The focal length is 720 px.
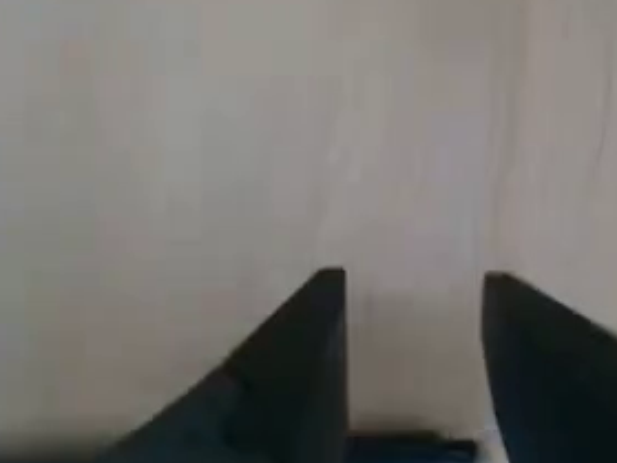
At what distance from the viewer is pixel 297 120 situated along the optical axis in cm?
14.3

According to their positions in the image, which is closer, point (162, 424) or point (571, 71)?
point (162, 424)

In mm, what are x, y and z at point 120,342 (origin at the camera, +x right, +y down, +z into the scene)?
(-36, 21, 141)

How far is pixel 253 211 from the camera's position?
143mm

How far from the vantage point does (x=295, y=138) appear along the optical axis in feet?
0.47

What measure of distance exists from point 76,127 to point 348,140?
5.3cm

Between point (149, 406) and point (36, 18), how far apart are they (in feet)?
0.26

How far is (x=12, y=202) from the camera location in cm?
13.9

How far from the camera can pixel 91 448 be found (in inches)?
5.53

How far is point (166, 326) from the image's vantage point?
141 mm

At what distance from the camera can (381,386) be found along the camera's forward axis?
14.5 cm

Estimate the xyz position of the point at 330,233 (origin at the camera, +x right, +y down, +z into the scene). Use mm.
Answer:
(5, 0, 144)

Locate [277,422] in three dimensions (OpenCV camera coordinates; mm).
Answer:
(-3, 17, 65)

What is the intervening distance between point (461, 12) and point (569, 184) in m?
0.04

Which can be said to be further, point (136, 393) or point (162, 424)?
point (136, 393)

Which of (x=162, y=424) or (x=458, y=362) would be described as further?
(x=458, y=362)

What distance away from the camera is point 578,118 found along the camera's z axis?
149 millimetres

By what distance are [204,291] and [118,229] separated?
0.068 feet

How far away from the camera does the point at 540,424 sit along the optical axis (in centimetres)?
8.0
